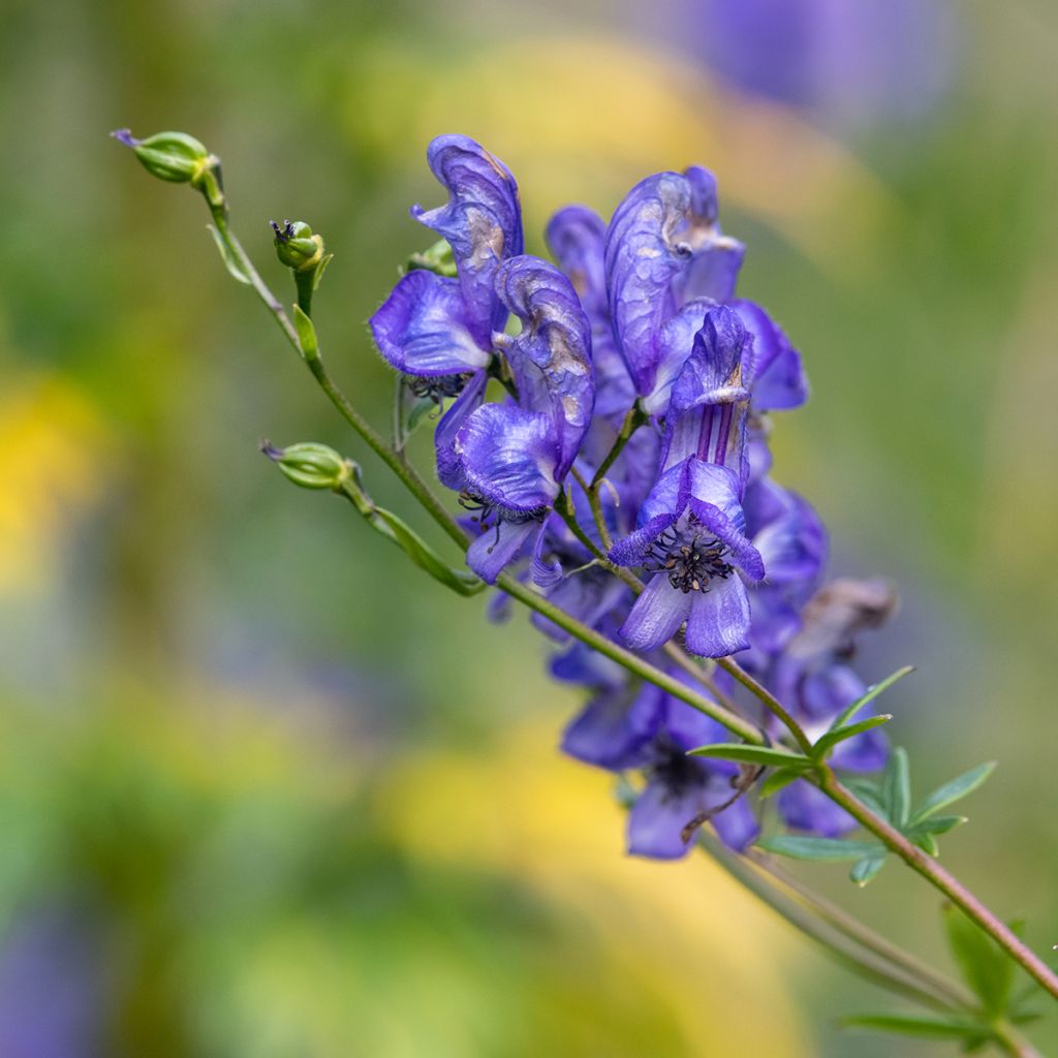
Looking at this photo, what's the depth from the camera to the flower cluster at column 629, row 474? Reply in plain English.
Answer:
Looks like 28.3 cm.
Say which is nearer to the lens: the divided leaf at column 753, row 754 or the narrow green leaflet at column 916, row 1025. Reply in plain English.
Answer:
The divided leaf is nearer.
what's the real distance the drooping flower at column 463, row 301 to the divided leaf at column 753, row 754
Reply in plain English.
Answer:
They're about 6.5 cm apart.
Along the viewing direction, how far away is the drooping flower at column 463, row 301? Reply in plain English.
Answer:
It's 26.8 cm away.
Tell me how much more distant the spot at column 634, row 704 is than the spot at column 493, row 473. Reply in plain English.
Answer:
The spot at column 634, row 704 is farther by 3.8 cm.
